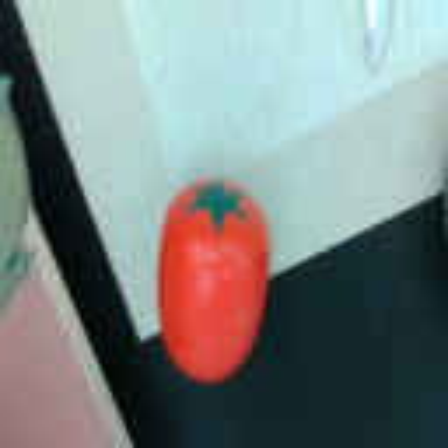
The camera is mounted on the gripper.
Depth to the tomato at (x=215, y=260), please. ~6.4 inches
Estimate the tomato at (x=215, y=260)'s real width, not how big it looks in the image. ~1.7 inches
